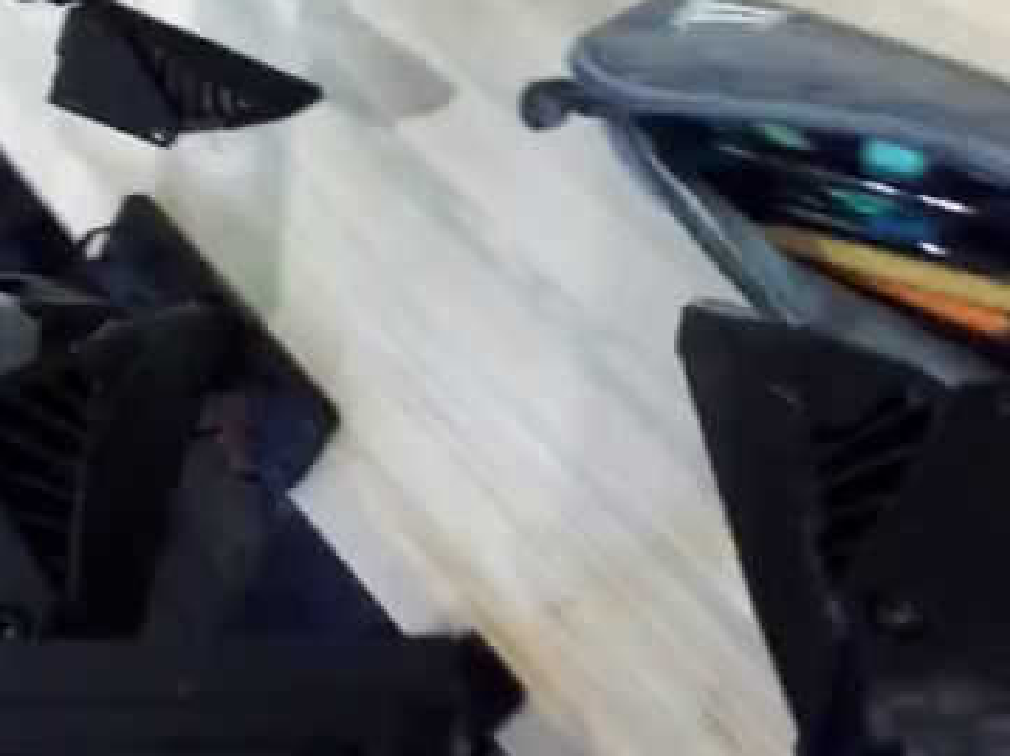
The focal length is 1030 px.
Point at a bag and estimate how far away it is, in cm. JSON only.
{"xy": [935, 190], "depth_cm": 35.8}
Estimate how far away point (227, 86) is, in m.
0.417
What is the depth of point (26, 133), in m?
0.702
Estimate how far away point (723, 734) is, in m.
0.477
